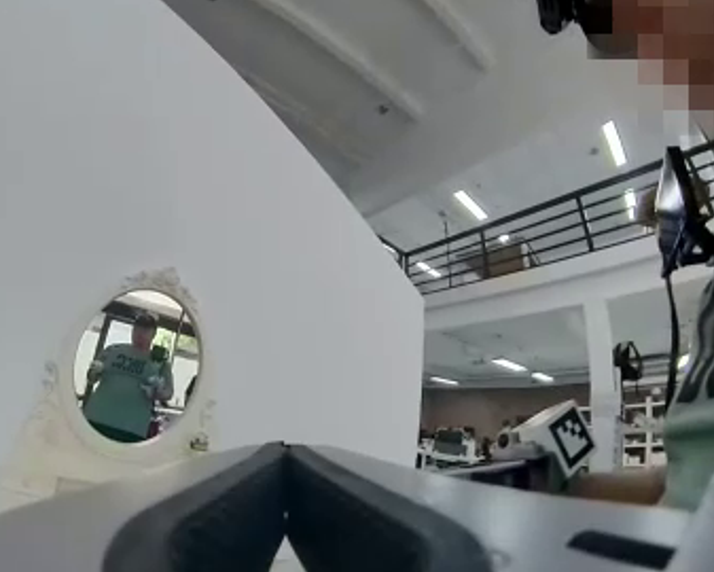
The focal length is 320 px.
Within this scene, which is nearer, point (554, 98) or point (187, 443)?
point (187, 443)

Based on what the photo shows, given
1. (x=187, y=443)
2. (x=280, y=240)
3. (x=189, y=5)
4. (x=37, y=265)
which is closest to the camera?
(x=37, y=265)

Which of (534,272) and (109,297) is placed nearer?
(109,297)

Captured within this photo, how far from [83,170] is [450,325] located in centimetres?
429.6

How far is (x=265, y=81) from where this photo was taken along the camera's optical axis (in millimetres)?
4774

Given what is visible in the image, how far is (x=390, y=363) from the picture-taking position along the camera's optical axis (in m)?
1.98

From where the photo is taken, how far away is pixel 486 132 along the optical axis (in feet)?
16.15

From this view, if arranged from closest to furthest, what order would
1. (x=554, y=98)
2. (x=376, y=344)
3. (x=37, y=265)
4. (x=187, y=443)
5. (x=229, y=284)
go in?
(x=37, y=265), (x=187, y=443), (x=229, y=284), (x=376, y=344), (x=554, y=98)

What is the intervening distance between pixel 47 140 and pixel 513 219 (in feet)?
15.80

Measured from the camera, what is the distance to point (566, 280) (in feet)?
11.06

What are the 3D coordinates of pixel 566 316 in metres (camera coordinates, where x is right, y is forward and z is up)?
(2.601, 3.786, -0.361)

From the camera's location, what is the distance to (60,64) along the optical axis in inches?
33.29

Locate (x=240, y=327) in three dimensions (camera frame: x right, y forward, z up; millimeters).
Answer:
(-480, 1263, -175)

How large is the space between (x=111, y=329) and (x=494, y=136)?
5584 mm

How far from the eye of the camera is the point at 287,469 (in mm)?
95

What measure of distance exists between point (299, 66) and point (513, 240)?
4200mm

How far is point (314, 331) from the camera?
5.144 ft

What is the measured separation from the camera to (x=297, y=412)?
1392 millimetres

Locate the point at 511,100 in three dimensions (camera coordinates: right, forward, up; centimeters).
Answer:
(253.0, 462.2, 285.9)

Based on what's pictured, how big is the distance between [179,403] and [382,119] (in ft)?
19.16

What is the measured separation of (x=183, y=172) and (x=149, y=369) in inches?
33.35

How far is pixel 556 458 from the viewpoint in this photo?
0.926 feet

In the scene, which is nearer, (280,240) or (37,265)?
(37,265)
